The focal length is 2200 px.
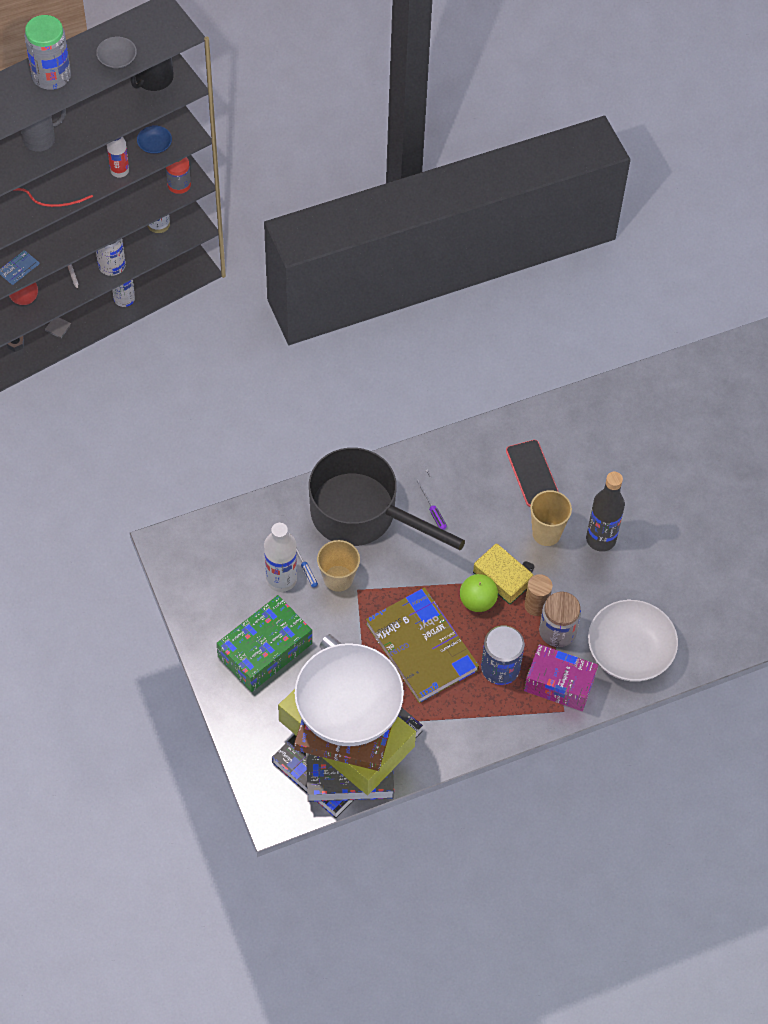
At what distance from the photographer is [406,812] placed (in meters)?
4.83

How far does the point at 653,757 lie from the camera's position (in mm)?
4911

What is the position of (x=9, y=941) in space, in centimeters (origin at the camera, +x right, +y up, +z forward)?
(-79.7, -91.4, 467.1)

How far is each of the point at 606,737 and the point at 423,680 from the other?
94.9 cm

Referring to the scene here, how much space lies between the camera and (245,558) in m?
4.25

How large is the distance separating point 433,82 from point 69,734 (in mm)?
2071

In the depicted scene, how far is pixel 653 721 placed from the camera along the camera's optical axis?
4.95 metres

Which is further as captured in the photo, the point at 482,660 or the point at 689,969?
the point at 689,969

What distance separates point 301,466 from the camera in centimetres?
526.2

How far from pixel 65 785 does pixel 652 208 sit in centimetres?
213.0

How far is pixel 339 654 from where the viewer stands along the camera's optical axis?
154.03 inches

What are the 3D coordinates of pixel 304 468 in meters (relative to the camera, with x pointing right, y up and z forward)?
(-0.190, 0.104, 5.259)

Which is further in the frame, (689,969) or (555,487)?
(689,969)

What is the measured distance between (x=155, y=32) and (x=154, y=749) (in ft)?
5.17

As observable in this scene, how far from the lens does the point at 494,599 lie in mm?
4168

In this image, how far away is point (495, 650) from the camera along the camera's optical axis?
159.15 inches

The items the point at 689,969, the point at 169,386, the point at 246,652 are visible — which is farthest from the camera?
the point at 169,386
